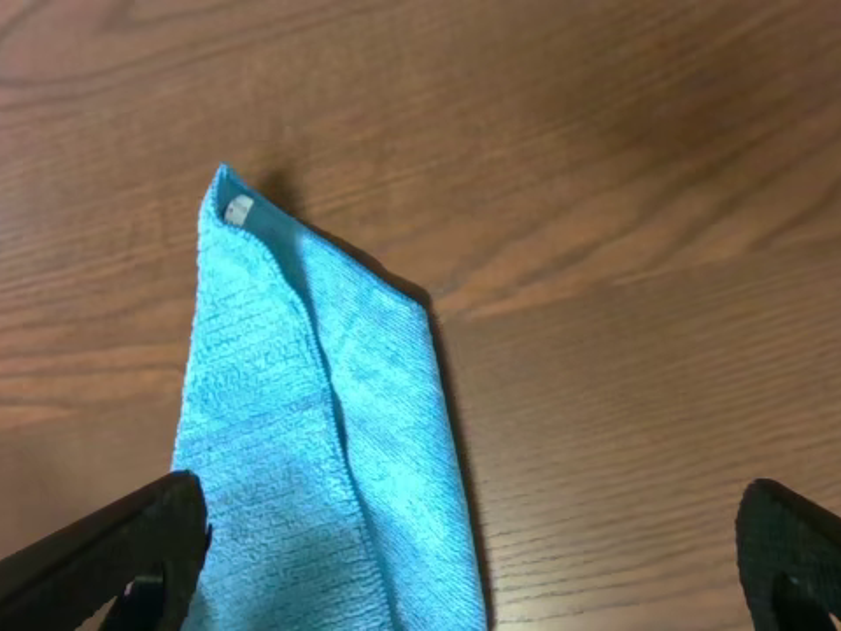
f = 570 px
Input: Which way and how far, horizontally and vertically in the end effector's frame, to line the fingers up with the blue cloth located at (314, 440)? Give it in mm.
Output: 80 mm to the left, then 111 mm down
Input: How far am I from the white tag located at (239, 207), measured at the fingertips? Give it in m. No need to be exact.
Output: About 0.25 m
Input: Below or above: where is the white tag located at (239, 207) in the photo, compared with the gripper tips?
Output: Above
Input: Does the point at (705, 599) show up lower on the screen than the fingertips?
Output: Yes
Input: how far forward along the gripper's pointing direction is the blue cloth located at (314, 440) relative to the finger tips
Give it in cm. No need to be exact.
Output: About 17 cm
